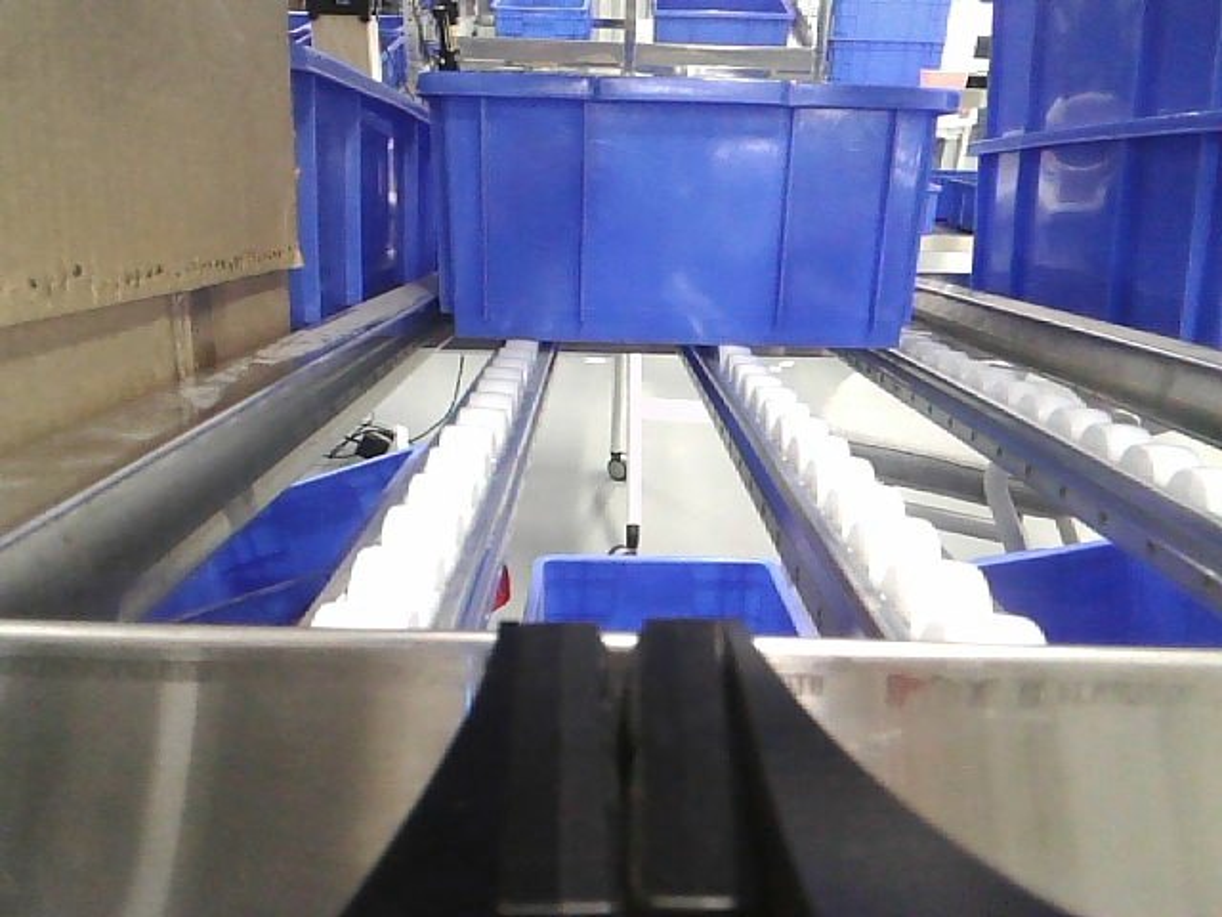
the blue bin len ... 339 mm
the blue bin width (real) ... 177 mm
nearest to cam (the blue bin|the white roller tracks) ... the white roller tracks
